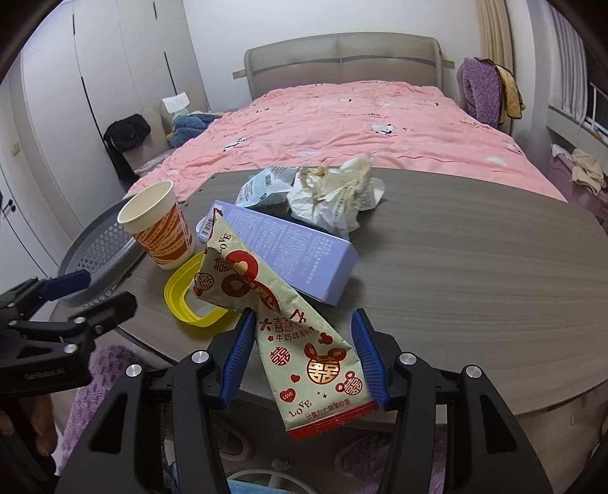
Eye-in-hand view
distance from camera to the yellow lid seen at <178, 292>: 19.2 centimeters
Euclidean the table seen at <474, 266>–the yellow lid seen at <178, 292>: 27.3 centimeters
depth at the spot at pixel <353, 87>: 155.2 centimeters
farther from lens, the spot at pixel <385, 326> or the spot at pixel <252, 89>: The spot at pixel <252, 89>
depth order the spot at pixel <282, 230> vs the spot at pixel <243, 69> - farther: The spot at pixel <243, 69>
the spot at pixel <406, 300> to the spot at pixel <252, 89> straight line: 250.0 centimeters
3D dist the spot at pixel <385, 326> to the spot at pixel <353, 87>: 204.7 centimeters
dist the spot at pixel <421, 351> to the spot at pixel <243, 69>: 279.1 centimeters
